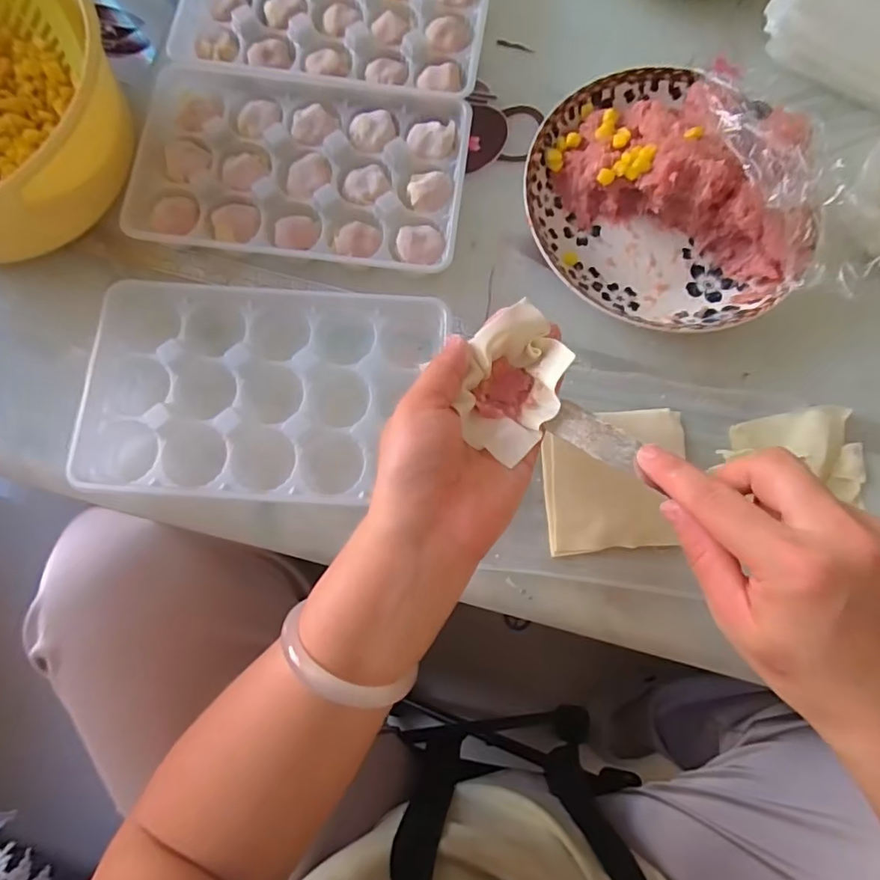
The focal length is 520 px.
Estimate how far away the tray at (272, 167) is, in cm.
37.8
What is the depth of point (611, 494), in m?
0.332
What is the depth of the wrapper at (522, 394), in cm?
27.7
